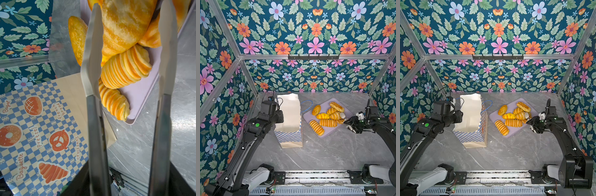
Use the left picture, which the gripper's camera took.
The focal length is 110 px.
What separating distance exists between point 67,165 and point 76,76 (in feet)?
0.883

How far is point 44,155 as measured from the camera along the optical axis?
0.341 metres

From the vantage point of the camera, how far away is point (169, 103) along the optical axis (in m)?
0.063

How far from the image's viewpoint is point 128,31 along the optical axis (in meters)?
0.143

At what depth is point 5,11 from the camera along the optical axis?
0.524 meters

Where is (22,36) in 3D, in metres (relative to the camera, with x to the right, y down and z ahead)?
(-0.360, -0.289, 0.667)

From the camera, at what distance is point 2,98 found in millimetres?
360

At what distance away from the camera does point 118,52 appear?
18.3 centimetres

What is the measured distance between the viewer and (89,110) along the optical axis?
80 mm

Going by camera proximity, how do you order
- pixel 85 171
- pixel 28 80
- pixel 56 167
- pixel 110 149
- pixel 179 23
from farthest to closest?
pixel 28 80 > pixel 110 149 > pixel 56 167 > pixel 179 23 > pixel 85 171

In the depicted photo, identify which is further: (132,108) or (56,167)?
(56,167)

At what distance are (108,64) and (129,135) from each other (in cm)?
22.2

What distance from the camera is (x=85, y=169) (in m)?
0.074

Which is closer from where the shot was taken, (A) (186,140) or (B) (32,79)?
(A) (186,140)

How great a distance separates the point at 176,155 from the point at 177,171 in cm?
21.1

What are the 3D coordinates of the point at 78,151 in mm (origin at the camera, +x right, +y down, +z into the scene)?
(-53, 152, 368)

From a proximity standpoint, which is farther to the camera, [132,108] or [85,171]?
[132,108]

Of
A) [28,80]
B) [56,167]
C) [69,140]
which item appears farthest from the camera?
[28,80]

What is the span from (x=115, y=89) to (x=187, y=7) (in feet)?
0.709

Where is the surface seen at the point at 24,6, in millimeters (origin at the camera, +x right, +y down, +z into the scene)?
(-275, -338, 516)

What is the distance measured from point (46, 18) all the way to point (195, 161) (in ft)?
2.453

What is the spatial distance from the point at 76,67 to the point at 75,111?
0.193 meters

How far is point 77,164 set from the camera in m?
0.356
